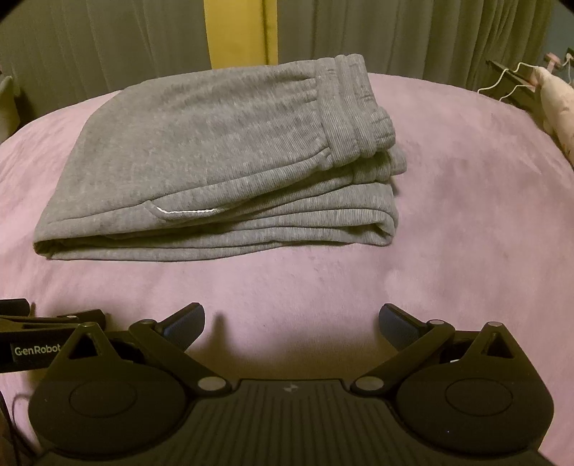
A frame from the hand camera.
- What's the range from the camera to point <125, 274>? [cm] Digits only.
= 19
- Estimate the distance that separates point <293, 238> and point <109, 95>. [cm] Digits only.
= 57
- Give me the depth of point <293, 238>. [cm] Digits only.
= 19
